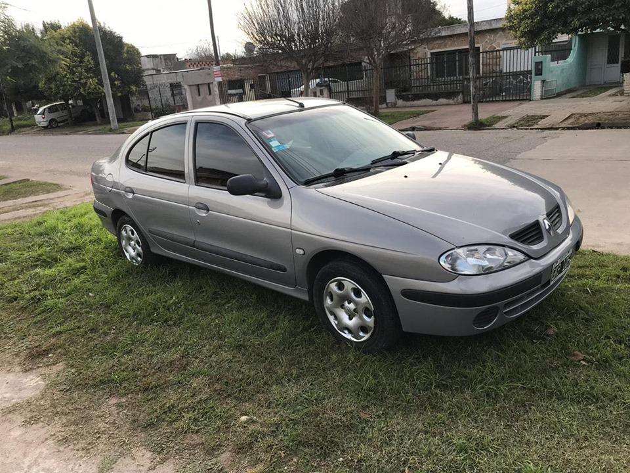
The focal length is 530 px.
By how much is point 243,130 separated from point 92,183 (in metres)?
2.62

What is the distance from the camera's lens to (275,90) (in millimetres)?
32312

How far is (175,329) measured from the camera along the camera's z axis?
4121 mm

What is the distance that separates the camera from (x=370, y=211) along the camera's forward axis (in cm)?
327

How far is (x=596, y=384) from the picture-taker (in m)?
2.91

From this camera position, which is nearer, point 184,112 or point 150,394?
point 150,394

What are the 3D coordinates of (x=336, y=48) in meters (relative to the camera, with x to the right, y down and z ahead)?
(0.82, -7.22, 20.39)

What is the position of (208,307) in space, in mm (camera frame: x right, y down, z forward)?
(-887, 592, 4402)

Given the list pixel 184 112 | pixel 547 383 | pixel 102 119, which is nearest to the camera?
pixel 547 383

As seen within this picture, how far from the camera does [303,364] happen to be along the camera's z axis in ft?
11.3

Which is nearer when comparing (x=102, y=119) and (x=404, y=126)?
(x=404, y=126)

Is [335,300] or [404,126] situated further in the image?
[404,126]

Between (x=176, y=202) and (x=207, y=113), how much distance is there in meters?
0.79

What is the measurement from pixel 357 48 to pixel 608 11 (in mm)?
8681

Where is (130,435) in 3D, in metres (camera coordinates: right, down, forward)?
(-1.04, 1.12, 2.99)

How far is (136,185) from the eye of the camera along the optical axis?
5.01 metres

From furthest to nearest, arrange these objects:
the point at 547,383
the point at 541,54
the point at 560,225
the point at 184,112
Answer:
the point at 541,54 > the point at 184,112 > the point at 560,225 > the point at 547,383

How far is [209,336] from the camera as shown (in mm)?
3945

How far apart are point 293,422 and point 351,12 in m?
18.5

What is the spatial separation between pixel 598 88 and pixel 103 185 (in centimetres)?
2300

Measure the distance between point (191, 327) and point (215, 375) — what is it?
76cm

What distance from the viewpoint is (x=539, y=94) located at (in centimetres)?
2023

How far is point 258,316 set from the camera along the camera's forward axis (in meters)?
4.11
